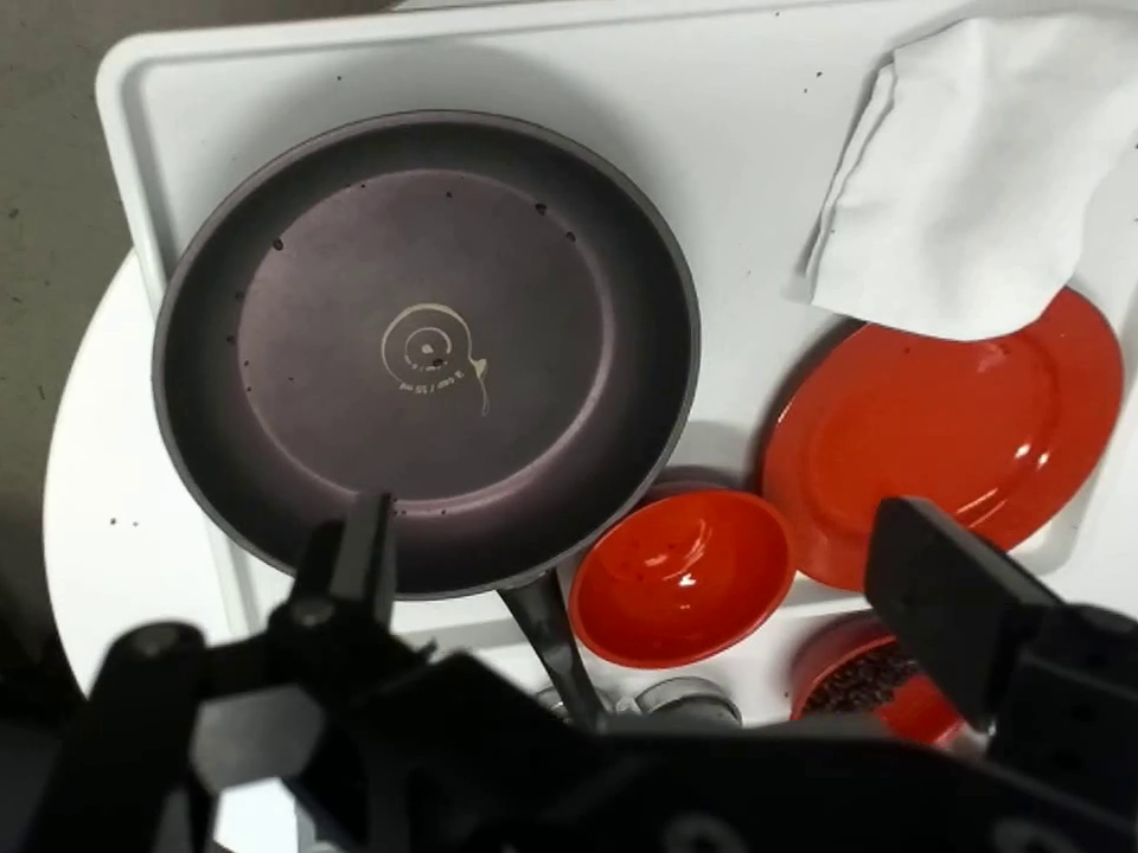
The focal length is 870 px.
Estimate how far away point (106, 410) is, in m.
0.554
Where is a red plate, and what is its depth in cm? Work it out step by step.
Location: (951, 438)
Edges: (760, 488), (1123, 383)
Apparent size = sqrt((1123 - 760)^2 + (488 - 383)^2) = 378 px
Actual size ≈ 26.9 cm
Depth = focal length * actual size / apparent size = 870 * 26.9 / 378 = 61.9 cm
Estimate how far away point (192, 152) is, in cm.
47.9
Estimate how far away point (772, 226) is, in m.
0.540
